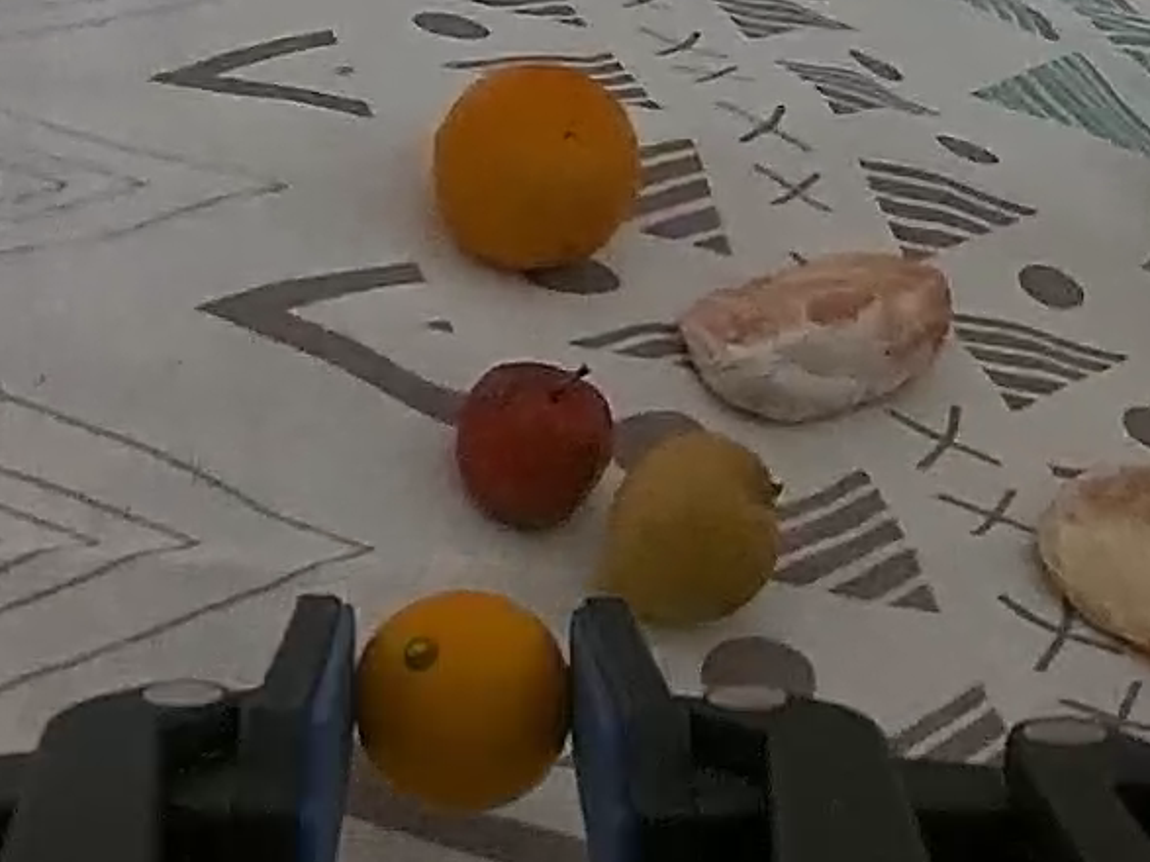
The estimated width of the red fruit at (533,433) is 2.4 centimetres.
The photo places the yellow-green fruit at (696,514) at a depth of 20.3 centimetres.
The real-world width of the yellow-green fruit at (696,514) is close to 2.5 centimetres.
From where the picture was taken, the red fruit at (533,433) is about 21.5 centimetres away.
